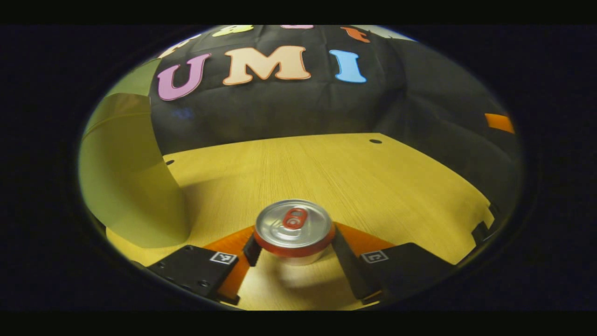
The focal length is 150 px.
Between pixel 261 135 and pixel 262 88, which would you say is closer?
pixel 262 88

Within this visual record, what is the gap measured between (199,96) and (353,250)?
0.763 meters

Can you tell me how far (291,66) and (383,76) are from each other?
1.685 ft

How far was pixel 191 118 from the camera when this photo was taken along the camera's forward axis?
533 mm

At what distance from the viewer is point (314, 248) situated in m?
0.102

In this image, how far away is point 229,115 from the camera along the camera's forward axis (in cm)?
58.1

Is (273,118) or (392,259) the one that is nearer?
(392,259)

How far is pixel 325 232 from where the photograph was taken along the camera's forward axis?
0.111 m

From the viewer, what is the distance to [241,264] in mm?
76

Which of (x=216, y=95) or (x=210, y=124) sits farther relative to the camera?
(x=210, y=124)

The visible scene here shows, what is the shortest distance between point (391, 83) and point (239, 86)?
82.3 cm

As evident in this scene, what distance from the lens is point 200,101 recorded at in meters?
0.490

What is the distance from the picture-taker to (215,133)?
626mm

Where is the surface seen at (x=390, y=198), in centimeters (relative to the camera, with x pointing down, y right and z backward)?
(8.1, 22.7, -30.5)

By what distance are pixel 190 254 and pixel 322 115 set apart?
742 mm

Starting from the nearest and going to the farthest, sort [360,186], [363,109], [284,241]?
[284,241] → [360,186] → [363,109]

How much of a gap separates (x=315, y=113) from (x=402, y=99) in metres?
0.627

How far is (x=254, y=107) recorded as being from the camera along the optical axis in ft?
1.897

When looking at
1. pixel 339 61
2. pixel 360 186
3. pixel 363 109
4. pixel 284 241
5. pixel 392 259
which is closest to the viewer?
pixel 392 259

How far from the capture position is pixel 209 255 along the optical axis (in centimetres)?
6.7

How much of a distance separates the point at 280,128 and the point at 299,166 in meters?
0.329

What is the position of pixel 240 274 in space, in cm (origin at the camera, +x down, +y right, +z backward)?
(7.9, -3.9, -6.9)

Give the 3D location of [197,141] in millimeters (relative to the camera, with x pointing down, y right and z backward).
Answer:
(-167, -527, -629)
